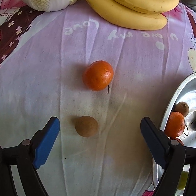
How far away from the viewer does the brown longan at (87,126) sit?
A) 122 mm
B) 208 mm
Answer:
A) 122 mm
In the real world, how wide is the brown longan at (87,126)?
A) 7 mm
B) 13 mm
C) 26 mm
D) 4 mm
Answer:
C) 26 mm
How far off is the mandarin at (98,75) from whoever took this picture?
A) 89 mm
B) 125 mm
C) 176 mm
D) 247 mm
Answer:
B) 125 mm
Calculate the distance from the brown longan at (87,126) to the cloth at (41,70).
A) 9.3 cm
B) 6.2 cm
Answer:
A) 9.3 cm
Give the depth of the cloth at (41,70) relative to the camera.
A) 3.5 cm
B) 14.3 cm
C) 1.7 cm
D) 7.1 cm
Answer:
B) 14.3 cm
